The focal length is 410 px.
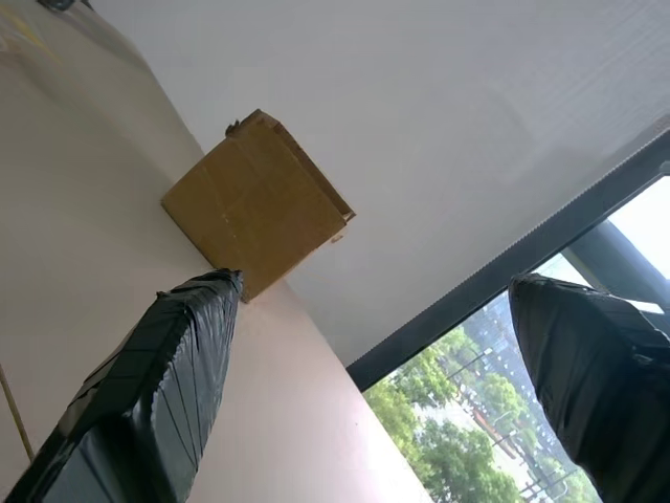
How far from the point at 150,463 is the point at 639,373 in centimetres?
7.2

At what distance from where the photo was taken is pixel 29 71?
34.8 centimetres

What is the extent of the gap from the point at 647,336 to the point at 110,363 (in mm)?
83

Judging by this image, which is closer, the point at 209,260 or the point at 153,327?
the point at 153,327

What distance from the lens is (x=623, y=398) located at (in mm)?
63

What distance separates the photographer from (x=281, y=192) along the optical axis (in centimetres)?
37.0

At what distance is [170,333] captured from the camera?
0.066 m

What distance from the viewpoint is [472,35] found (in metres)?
0.766

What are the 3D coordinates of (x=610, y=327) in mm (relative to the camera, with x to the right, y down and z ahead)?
(46, 13, 67)

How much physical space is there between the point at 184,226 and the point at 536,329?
0.353 meters

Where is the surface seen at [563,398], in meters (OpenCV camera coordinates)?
(0.045, 0.028, 0.077)

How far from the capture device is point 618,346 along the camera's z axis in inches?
2.54

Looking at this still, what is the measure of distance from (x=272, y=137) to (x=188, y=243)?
0.128 meters

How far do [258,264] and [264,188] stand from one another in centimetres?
7.1

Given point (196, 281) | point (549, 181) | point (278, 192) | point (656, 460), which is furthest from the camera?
point (549, 181)

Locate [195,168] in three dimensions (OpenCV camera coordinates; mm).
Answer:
(-123, -77, 381)

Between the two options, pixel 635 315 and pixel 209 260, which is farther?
pixel 209 260

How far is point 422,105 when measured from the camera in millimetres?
772

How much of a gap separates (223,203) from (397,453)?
440mm

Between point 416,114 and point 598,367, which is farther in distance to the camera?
point 416,114

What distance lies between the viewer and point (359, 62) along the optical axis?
0.767 m

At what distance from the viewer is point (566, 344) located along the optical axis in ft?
0.252

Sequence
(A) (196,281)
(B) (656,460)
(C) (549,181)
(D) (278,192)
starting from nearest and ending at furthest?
(B) (656,460), (A) (196,281), (D) (278,192), (C) (549,181)
